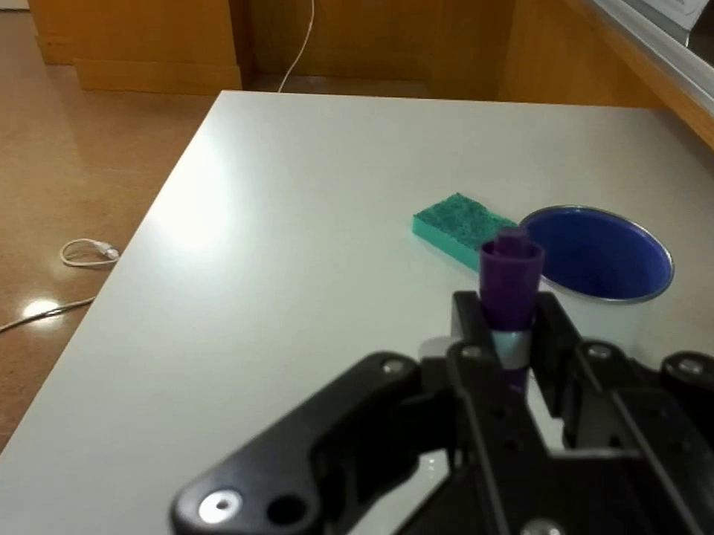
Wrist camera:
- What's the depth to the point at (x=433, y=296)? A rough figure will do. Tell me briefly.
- The z-distance from the camera to the point at (x=433, y=296) is 44 cm.
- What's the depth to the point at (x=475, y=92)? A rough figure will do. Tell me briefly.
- The z-distance from the camera to the point at (x=475, y=92) is 273 cm.
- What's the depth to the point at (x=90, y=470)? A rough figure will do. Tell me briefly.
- The z-distance from the camera to the point at (x=90, y=470) is 32 cm.
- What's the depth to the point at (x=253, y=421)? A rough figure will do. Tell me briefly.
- The z-distance from the camera to the point at (x=253, y=421) is 35 cm.
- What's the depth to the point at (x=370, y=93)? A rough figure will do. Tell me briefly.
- The z-distance from the camera to the point at (x=370, y=93) is 276 cm.
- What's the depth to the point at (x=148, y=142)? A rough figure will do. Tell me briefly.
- The z-distance from the camera to the point at (x=148, y=142) is 231 cm.
